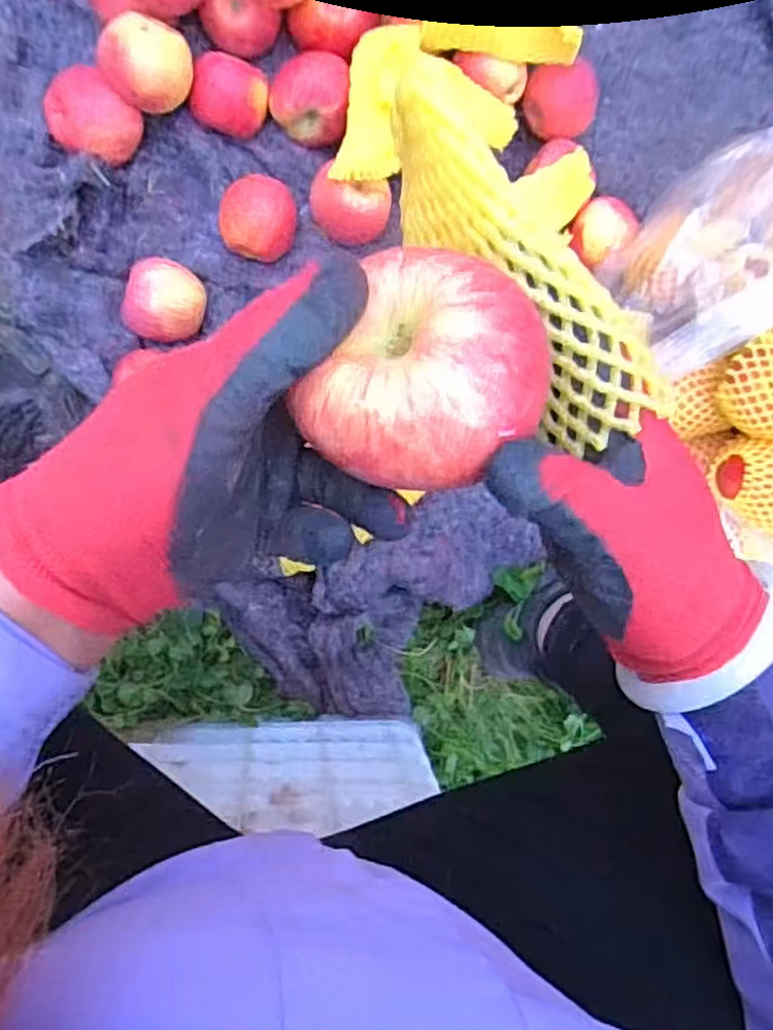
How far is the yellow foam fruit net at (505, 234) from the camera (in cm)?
26.5
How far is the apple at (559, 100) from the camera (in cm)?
75.6
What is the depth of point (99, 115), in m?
0.672
